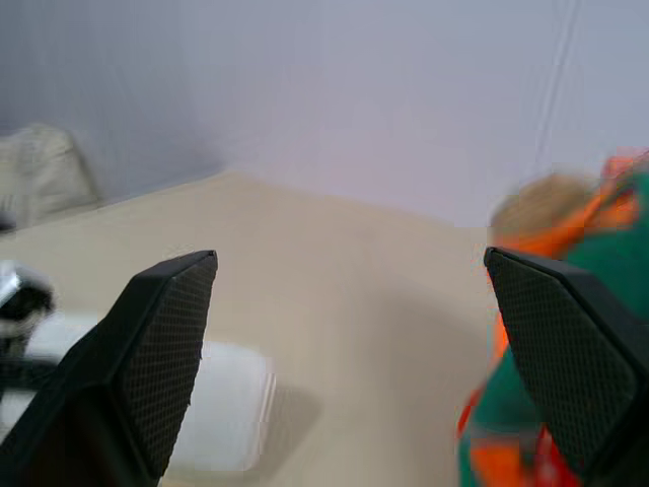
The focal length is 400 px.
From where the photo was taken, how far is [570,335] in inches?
2.69

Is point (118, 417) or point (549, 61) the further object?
point (549, 61)

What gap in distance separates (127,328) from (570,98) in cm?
59.3

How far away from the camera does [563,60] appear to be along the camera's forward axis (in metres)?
0.488

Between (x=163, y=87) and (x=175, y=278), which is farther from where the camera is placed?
(x=163, y=87)

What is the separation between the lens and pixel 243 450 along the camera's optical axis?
0.239m

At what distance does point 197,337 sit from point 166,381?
0.69 inches

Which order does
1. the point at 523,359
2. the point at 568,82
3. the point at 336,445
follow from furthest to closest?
the point at 568,82 → the point at 336,445 → the point at 523,359

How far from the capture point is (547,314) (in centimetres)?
7.5

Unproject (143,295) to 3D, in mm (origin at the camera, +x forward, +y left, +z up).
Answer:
(70, 31, -9)

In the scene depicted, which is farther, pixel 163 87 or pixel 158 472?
pixel 163 87

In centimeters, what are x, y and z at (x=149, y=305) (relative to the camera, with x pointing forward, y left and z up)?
(6.7, 2.9, -1.1)

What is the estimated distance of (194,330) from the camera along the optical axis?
0.282ft

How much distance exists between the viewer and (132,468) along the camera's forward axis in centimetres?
6.3

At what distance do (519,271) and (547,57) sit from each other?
530 millimetres

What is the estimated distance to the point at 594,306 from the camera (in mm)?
66

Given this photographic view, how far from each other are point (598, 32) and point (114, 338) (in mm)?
597

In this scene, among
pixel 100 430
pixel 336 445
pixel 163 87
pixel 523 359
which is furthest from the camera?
pixel 163 87

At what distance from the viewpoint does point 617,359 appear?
59mm

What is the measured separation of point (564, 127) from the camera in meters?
0.516

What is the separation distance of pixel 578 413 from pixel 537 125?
558 mm

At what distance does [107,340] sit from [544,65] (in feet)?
1.942

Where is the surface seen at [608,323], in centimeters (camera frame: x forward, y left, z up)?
(6.3, -4.6, -1.3)
